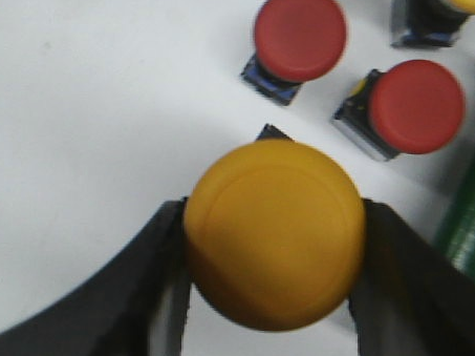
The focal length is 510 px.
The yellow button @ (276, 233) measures 3.9 centimetres across.
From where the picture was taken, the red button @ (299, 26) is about 20.3 centimetres away.
